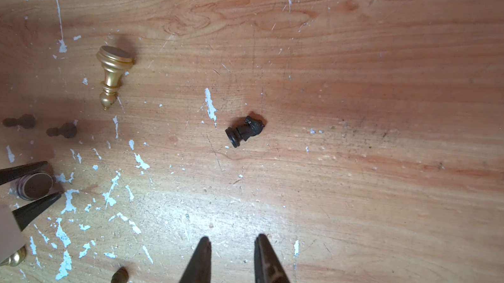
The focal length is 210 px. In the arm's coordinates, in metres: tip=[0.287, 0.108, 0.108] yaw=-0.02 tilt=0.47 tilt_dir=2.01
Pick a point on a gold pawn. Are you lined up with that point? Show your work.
Gold pawn: at (115, 59)
Going straight down, the gripper lands at: (259, 182)
Error right in the image ~ -0.124 m
Error up in the image ~ 0.102 m
Image right, in the arm's axes = (cos(yaw), sin(yaw)) = (cos(-0.02), sin(-0.02)) = (1.000, -0.020)
Image up, in the arm's axes = (-sin(yaw), cos(yaw)) = (0.020, 1.000)
Move = error right * image right + error up * image up = -0.124 * (1.000, -0.020) + 0.102 * (0.020, 1.000) = (-0.122, 0.104) m
New position = tip + move = (0.287, 0.108) + (-0.122, 0.104) = (0.165, 0.212) m
Distance to move = sqrt((-0.122)**2 + 0.104**2) = 0.160 m
Lined up (within 0.02 m)? 0.160 >= 0.02, so no
